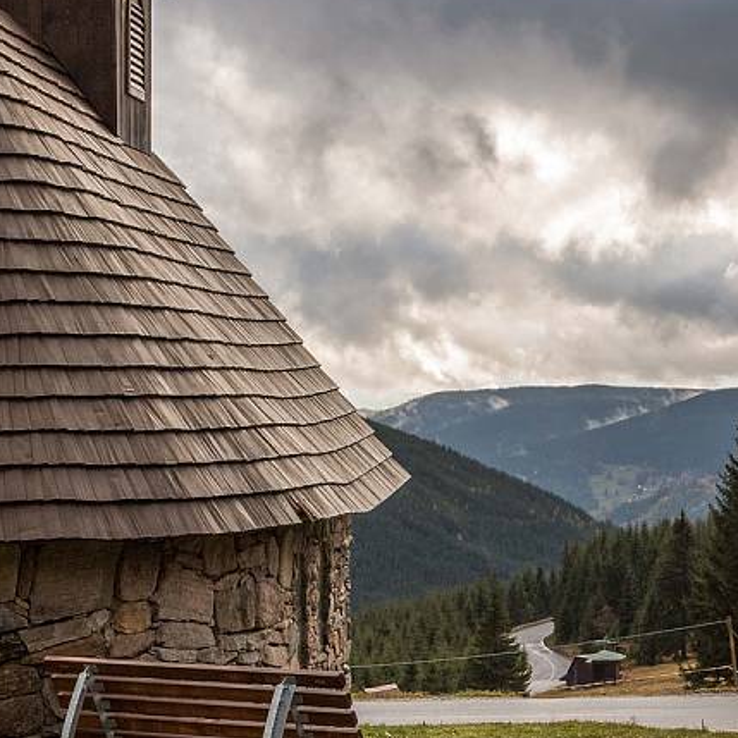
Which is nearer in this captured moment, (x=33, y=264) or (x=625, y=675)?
(x=33, y=264)

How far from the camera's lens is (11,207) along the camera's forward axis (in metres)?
9.87

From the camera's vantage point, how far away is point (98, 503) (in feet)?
28.7

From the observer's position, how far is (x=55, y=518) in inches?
337

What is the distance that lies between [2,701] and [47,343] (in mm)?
2155

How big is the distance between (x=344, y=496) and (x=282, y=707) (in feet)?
15.6

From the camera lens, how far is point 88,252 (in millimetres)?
10158

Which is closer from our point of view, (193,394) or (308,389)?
(193,394)

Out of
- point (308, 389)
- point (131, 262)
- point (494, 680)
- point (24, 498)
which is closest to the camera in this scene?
point (24, 498)

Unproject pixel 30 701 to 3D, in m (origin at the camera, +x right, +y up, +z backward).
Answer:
(-1.92, -1.87, -8.67)

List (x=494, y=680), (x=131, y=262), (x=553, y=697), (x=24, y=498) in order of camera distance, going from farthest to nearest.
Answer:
(x=494, y=680)
(x=553, y=697)
(x=131, y=262)
(x=24, y=498)

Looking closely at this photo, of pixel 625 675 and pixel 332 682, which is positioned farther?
pixel 625 675

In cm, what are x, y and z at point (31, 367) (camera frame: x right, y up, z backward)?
(-206, 1, -920)

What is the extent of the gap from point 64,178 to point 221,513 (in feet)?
9.43

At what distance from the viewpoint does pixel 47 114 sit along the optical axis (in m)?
11.3

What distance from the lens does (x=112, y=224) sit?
1071 centimetres

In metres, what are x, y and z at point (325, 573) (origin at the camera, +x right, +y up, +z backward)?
(-0.36, -1.70, -12.76)

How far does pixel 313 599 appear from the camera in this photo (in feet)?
39.4

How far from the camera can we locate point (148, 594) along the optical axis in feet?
30.3

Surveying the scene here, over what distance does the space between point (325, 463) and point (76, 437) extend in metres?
2.79

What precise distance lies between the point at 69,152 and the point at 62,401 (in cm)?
270

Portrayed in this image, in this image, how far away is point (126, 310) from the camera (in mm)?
10017

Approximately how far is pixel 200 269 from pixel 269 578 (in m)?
2.85
